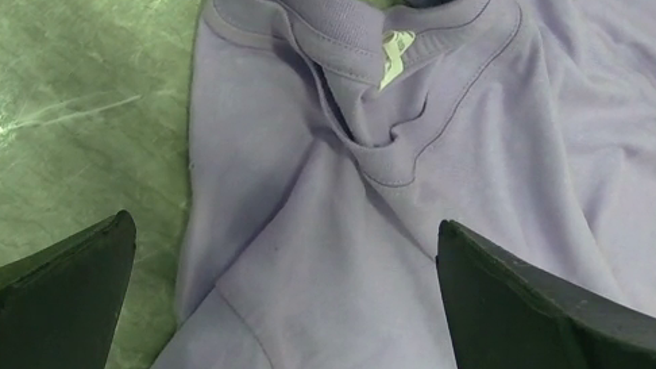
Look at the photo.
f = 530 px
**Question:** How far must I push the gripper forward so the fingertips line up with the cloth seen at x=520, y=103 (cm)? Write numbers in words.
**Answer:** twelve centimetres

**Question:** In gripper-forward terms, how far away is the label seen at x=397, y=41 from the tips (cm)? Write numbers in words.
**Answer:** eleven centimetres

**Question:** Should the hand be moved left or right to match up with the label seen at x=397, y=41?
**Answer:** right

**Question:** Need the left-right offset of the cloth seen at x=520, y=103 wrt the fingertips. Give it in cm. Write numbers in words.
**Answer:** twelve centimetres to the right

